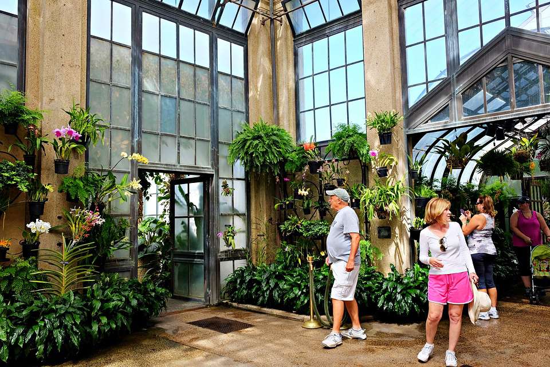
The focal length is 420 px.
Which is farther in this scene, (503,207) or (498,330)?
(503,207)

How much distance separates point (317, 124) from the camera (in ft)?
24.1

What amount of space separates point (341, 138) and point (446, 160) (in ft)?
6.85

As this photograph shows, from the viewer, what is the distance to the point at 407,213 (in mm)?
6086

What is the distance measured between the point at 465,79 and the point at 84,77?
511cm

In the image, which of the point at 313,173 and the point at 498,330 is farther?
the point at 313,173

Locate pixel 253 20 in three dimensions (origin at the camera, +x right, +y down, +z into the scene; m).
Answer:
(-0.39, -2.92, 7.60)

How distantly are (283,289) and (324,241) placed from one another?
124cm

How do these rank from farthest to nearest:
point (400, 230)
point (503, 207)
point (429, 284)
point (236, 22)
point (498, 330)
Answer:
point (503, 207) > point (236, 22) > point (400, 230) > point (498, 330) > point (429, 284)

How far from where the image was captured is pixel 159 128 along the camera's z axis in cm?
627

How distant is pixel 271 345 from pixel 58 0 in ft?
15.9

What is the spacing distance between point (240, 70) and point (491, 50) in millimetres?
3933

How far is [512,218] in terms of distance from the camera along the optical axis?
6125 mm

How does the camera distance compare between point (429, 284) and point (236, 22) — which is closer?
point (429, 284)

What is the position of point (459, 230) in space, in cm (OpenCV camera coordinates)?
(161, 41, 367)

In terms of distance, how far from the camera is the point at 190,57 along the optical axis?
6.73m

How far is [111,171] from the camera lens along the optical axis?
5629mm

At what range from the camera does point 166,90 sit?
640 centimetres

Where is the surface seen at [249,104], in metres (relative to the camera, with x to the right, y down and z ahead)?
(-0.45, -1.39, 7.46)

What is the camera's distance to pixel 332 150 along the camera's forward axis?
6594 mm

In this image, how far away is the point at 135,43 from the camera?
607cm

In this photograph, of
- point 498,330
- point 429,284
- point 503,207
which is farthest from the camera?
point 503,207

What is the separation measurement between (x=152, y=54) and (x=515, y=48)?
195 inches
